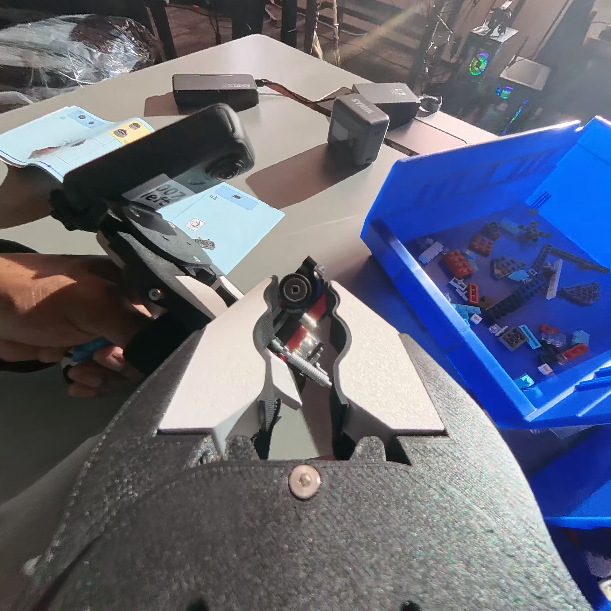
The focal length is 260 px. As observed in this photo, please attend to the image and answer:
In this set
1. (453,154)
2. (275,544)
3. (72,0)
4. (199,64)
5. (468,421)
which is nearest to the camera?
(275,544)

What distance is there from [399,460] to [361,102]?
0.42 metres

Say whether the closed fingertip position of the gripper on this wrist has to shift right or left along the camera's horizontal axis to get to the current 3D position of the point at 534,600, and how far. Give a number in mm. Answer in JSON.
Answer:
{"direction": "right", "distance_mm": 36}

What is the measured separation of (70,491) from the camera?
0.17 metres

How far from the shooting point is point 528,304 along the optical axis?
0.28 metres

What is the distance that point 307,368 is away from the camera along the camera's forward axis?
0.16 m

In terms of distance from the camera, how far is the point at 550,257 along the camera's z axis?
31.5 cm

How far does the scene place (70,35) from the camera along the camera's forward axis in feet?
2.27

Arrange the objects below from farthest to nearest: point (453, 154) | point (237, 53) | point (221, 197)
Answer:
point (237, 53)
point (221, 197)
point (453, 154)

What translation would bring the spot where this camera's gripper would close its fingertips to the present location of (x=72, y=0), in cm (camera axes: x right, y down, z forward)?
(-73.7, -94.9, 65.8)

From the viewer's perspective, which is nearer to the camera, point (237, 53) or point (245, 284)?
point (245, 284)

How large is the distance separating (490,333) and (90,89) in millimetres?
649

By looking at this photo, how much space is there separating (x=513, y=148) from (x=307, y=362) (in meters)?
0.30

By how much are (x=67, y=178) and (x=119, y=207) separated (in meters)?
0.04

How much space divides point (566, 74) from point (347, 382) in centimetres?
220.6

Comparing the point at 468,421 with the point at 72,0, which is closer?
the point at 468,421

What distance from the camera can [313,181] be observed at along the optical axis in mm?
345

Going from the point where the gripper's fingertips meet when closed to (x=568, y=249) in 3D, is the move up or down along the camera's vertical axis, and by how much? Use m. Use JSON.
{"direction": "up", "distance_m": 0.056}

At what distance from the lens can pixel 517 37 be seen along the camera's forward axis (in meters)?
2.20

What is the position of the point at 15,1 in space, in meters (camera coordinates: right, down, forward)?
(-0.904, -0.948, 0.799)

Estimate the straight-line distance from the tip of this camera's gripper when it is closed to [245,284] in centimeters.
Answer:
12.1

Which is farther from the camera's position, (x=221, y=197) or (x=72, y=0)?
(x=72, y=0)

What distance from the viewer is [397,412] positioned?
2.68 inches

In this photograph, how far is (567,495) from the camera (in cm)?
14.8

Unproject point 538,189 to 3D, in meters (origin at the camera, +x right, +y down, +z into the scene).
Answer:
(0.313, -0.155, 0.344)

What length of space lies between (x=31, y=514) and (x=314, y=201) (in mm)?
361

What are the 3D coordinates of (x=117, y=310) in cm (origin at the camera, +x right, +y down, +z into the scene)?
(-10.1, 0.3, 13.8)
